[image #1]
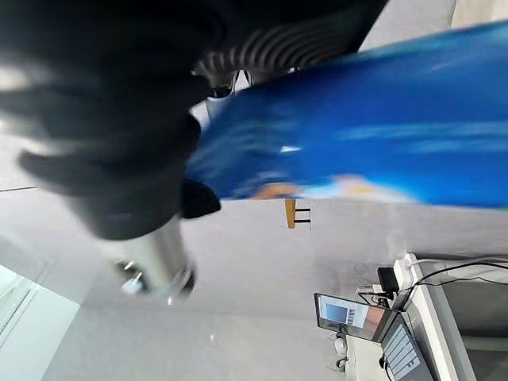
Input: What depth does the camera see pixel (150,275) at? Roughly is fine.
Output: about 17 cm
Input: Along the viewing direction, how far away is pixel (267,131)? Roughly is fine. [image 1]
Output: about 12 cm
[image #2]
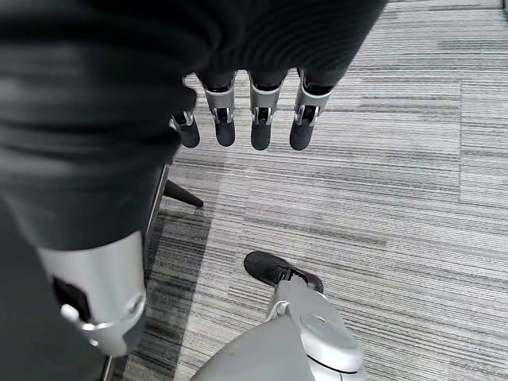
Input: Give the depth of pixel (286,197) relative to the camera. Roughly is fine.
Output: about 61 cm
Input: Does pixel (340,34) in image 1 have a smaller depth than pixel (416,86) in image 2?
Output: yes
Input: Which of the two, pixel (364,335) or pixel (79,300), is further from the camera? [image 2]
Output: pixel (364,335)
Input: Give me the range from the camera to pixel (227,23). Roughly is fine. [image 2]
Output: about 6 cm
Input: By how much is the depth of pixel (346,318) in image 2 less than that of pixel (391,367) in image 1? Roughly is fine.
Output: 36 cm
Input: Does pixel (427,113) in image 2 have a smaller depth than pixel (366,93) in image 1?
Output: no
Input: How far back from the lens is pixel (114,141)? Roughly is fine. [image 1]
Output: about 8 cm
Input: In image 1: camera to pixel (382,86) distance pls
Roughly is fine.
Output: about 7 cm
